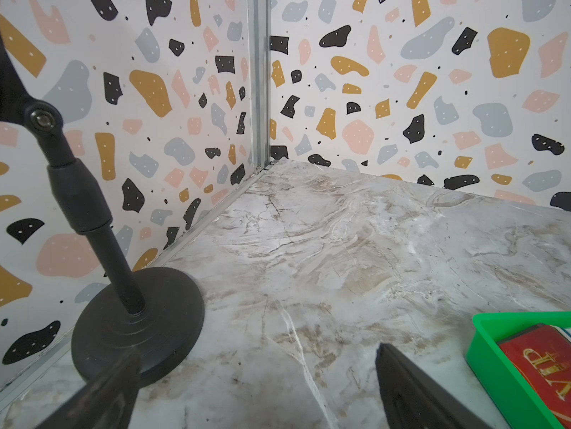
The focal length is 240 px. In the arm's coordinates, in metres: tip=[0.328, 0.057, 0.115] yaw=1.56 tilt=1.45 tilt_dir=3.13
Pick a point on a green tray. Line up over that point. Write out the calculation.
Green tray: pixel (530, 318)
Where the gripper would land: below the picture
Gap right in the picture ≈ 0.212 m
Gap up in the picture ≈ 0.066 m
Picture right, in the arm's axes = (cos(yaw), sin(yaw)) = (cos(1.56), sin(1.56)) = (0.011, 1.000)
Picture up, in the arm's axes = (-sin(yaw), cos(yaw)) = (-1.000, 0.011)
Move = gap right × picture right + gap up × picture up = 0.212 × (0.011, 1.000) + 0.066 × (-1.000, 0.011) = (-0.064, 0.213) m
New position = tip + move = (0.328, 0.057) + (-0.064, 0.213) = (0.264, 0.270) m
Length of the move = √((-0.064)² + 0.213²) = 0.222 m
Lined up to begin with (within 0.02 m)? 0.222 ≥ 0.02, so no
